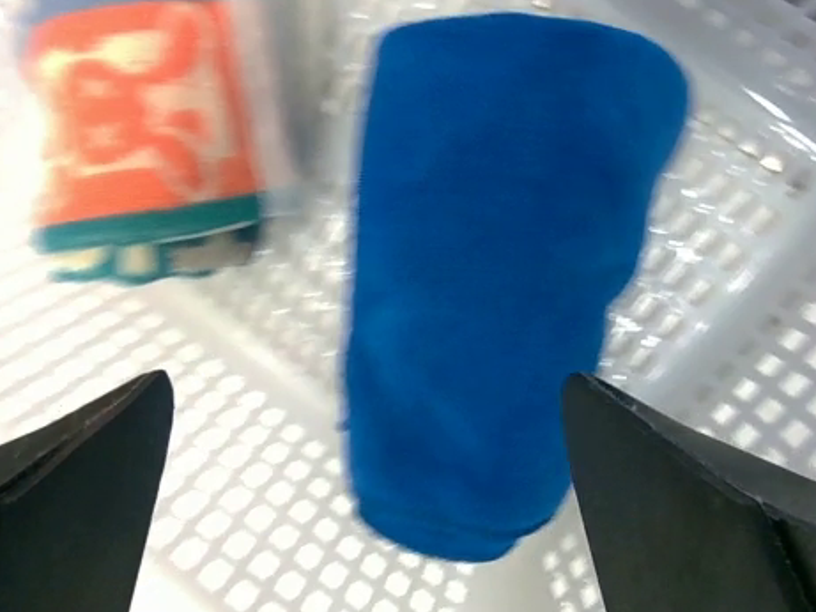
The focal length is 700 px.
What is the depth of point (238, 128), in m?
0.218
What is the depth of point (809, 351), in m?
0.220
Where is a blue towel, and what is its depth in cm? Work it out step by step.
Location: (521, 140)
Edges: (455, 560), (542, 19)
Apparent span = √((542 − 455)² + (560 − 19)²) = 548 px
Real span ≈ 17.7 cm
Distance = focal length × real span ÷ apparent span = 700 × 17.7 ÷ 548 = 22.6 cm
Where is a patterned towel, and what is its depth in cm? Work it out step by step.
Location: (128, 43)
Edges: (29, 83), (232, 50)
Apparent span = √((232 − 29)² + (83 − 50)²) = 206 px
Real span ≈ 6.4 cm
Distance = focal length × real span ÷ apparent span = 700 × 6.4 ÷ 206 = 21.7 cm
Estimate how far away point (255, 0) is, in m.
0.218
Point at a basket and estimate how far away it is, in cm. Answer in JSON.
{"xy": [769, 322], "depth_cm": 23.5}
